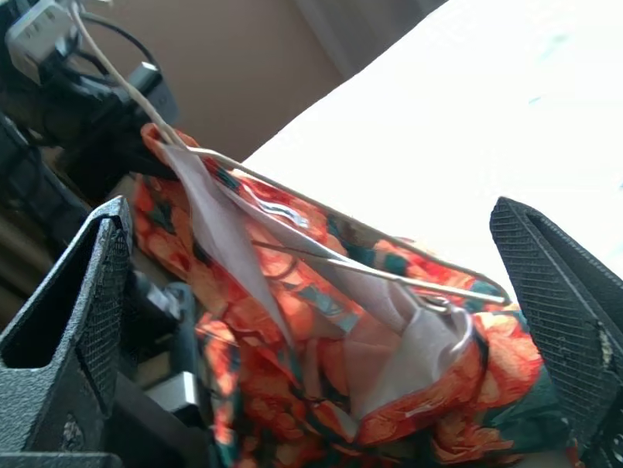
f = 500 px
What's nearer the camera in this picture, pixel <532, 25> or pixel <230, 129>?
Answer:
Pixel <532, 25>
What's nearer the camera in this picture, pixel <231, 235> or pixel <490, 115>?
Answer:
Pixel <231, 235>
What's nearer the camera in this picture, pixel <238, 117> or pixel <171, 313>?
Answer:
Pixel <171, 313>
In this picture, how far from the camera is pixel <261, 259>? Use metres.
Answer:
0.375 m
